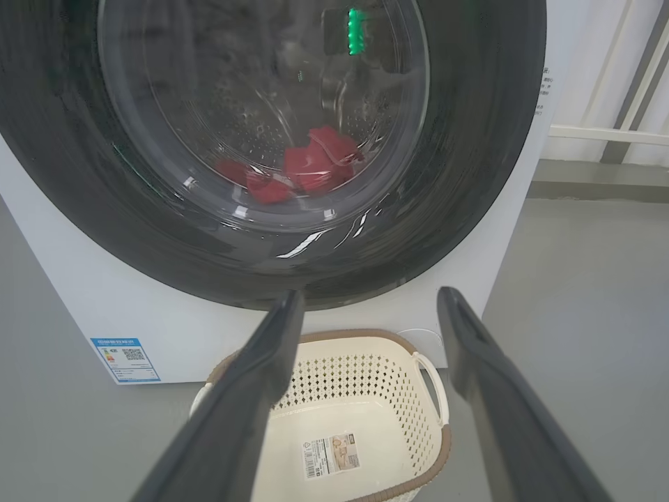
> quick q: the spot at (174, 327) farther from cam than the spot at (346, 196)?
yes
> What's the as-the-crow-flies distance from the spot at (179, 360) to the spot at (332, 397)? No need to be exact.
25 centimetres
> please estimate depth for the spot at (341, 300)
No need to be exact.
42 centimetres
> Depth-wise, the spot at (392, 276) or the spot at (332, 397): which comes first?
the spot at (392, 276)
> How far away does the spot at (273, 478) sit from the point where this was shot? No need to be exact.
48 centimetres
